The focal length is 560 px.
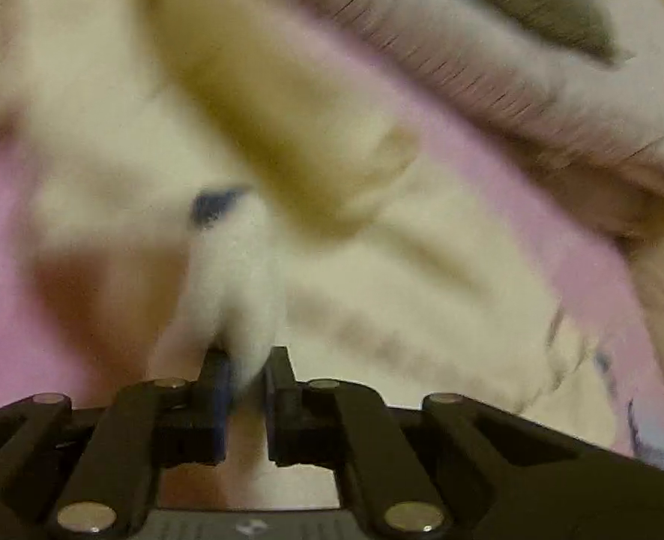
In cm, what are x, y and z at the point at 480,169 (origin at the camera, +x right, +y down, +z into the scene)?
(18.3, -12.0, 66.3)

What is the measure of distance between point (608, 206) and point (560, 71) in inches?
14.25

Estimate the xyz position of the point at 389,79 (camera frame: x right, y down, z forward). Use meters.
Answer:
(0.066, -0.206, 0.589)

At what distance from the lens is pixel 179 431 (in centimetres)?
9.4

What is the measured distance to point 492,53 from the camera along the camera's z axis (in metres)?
0.591

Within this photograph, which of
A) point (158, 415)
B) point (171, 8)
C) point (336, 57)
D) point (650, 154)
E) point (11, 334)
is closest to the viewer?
point (158, 415)

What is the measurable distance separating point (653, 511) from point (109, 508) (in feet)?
0.233

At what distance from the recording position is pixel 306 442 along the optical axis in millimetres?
102

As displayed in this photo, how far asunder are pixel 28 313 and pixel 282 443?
6.91 inches

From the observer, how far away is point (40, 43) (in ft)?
0.735

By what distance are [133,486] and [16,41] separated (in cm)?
23.3

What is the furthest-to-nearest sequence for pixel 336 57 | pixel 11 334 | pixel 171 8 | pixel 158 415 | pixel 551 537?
1. pixel 336 57
2. pixel 171 8
3. pixel 11 334
4. pixel 158 415
5. pixel 551 537

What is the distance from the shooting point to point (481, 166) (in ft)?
2.199

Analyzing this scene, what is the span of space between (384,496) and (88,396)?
19.7 centimetres

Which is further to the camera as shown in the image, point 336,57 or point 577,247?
point 577,247

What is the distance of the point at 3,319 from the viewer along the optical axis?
215mm

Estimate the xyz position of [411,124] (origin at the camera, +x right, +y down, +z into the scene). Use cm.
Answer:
(8.6, -15.3, 57.9)

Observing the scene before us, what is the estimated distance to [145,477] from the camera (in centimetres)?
7.1

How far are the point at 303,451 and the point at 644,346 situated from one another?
1.037 m

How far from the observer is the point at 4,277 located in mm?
222

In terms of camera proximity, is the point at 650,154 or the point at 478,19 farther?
the point at 650,154

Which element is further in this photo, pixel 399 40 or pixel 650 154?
pixel 650 154

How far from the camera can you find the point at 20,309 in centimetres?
22.2
